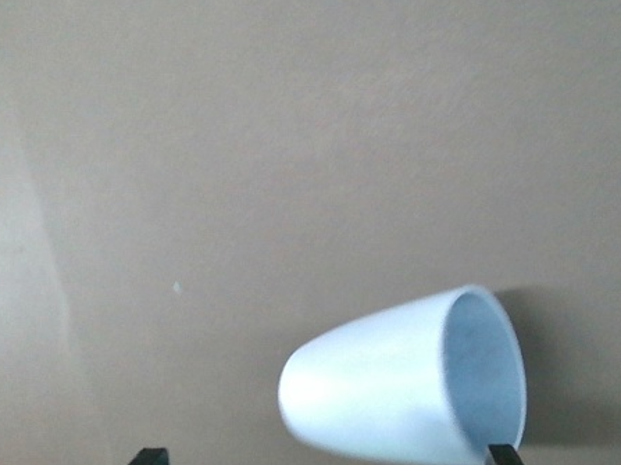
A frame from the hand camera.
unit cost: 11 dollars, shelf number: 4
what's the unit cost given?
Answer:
11 dollars
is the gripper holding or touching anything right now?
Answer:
it doesn't seem to be holding anything, though one dark fingertip overlaps the rim of the cup in view.
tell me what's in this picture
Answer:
a pale, bluish-white cup lies on its side with its open end facing right on a plain greyish-brown surface, with two dark gripper tips at the bottom edge.
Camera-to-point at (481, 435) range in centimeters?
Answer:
about 22.7 centimetres
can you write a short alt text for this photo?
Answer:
a plain pale cup lying on its side on a greyish-brown surface.
